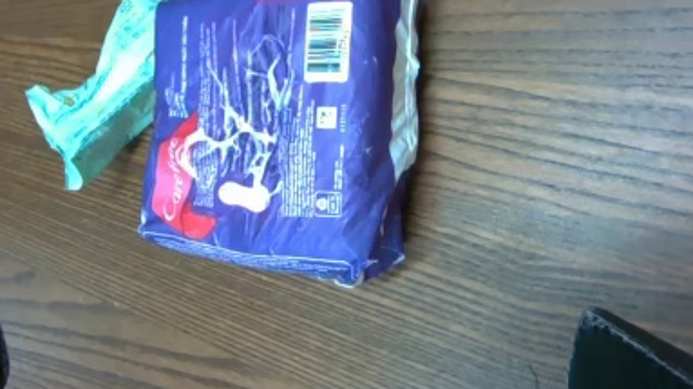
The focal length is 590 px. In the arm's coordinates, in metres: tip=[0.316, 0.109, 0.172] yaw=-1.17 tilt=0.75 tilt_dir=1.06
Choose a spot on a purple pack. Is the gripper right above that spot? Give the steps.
Purple pack: pixel (283, 147)
Where the gripper would land: (496, 259)
Error right in the image: about -0.072 m
Error up in the image: about 0.046 m
Image right, in the arm's axes = (cos(yaw), sin(yaw)) = (cos(-1.17), sin(-1.17)) = (0.390, -0.921)
Image up, in the arm's axes = (-sin(yaw), cos(yaw)) = (0.921, 0.390)
Move = error right * image right + error up * image up = -0.072 * (0.390, -0.921) + 0.046 * (0.921, 0.390) = (0.014, 0.084) m
Goal = tip + move = (0.316, 0.109) + (0.014, 0.084) = (0.330, 0.193) m
Length of the move = sqrt(0.014^2 + 0.084^2) = 0.085 m
Lined up (within 0.02 m)? 0.085 >= 0.02, so no
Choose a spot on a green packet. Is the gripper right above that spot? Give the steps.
Green packet: pixel (94, 116)
Where the gripper would land: (496, 259)
Error right in the image: about -0.215 m
Error up in the image: about 0.073 m
Image right, in the arm's axes = (cos(yaw), sin(yaw)) = (cos(-1.17), sin(-1.17)) = (0.390, -0.921)
Image up, in the arm's axes = (-sin(yaw), cos(yaw)) = (0.921, 0.390)
Move = error right * image right + error up * image up = -0.215 * (0.390, -0.921) + 0.073 * (0.921, 0.390) = (-0.017, 0.226) m
Goal = tip + move = (0.316, 0.109) + (-0.017, 0.226) = (0.299, 0.335) m
Length of the move = sqrt((-0.017)^2 + 0.226^2) = 0.227 m
Lined up (within 0.02 m)? 0.227 >= 0.02, so no
